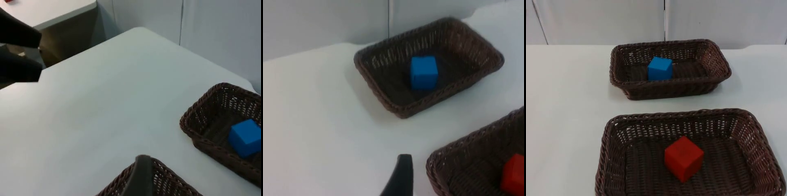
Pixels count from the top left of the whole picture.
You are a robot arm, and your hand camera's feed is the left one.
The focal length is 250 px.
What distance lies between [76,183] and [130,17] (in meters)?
0.732

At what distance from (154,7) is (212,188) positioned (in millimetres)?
637

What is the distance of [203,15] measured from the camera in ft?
2.398

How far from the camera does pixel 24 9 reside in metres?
1.178

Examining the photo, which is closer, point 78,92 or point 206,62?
point 78,92

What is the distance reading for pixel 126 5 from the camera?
100.9 centimetres

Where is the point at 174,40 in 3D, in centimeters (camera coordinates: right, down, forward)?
(15.9, -22.6, 88.3)

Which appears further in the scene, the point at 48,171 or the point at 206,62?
the point at 206,62

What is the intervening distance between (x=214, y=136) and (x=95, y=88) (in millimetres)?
368

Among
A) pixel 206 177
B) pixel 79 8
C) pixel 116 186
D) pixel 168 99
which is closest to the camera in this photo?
pixel 116 186

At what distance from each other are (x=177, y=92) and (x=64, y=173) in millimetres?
371

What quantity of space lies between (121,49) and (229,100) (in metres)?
0.431

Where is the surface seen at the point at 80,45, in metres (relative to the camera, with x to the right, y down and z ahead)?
(-0.299, -0.362, 1.509)

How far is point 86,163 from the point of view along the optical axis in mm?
564

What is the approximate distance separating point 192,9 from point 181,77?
0.670ft

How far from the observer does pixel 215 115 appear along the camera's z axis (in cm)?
61.3

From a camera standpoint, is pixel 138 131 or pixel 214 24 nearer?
pixel 138 131

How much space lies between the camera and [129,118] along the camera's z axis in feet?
2.134

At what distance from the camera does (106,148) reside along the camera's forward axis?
0.588 metres

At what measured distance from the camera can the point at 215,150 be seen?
0.481 metres

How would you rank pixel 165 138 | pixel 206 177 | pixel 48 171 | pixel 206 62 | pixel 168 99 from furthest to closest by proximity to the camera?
1. pixel 206 62
2. pixel 168 99
3. pixel 165 138
4. pixel 48 171
5. pixel 206 177

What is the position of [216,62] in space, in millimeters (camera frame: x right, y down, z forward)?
(270, -131, 781)

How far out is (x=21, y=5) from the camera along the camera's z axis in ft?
3.987
